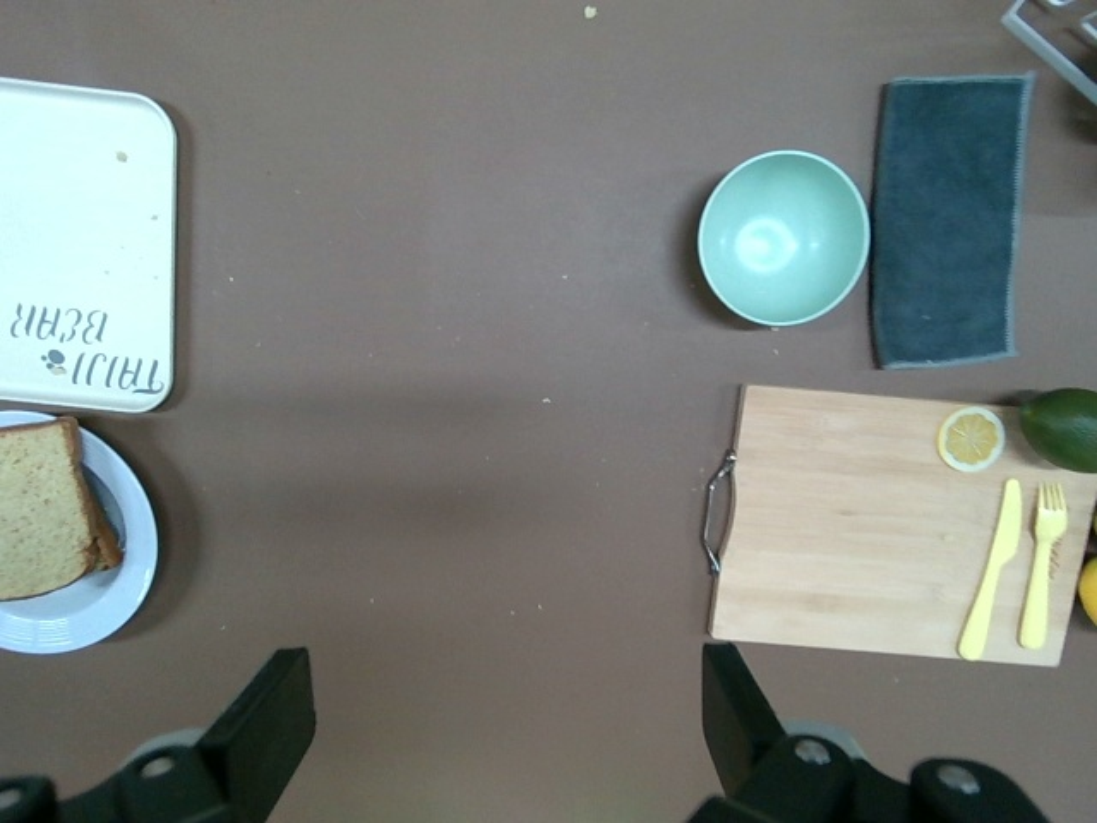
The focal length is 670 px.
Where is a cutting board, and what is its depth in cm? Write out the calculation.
Location: (854, 549)
Edge pixels: (895, 652), (916, 399)
Apparent span = √((916 − 895)² + (652 − 399)²) = 254 px
True span ≈ 23.7 cm
Depth = focal length × true span / apparent span = 670 × 23.7 / 254 = 62.5 cm
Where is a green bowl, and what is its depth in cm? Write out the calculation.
Location: (782, 239)
Edge pixels: (722, 300), (845, 176)
Apparent span = √((845 − 722)² + (300 − 176)²) = 175 px
True span ≈ 13.0 cm
Depth = focal length × true span / apparent span = 670 × 13.0 / 175 = 49.8 cm
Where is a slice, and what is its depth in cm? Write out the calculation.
Location: (55, 530)
Edge pixels: (31, 424), (62, 584)
Apparent span = √((62 − 31)² + (584 − 424)²) = 163 px
True span ≈ 13.7 cm
Depth = focal length × true span / apparent span = 670 × 13.7 / 163 = 56.3 cm
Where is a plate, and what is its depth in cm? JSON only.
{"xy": [71, 618], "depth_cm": 58.7}
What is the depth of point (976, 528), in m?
0.59
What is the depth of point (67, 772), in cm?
64.1
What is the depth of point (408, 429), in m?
0.59
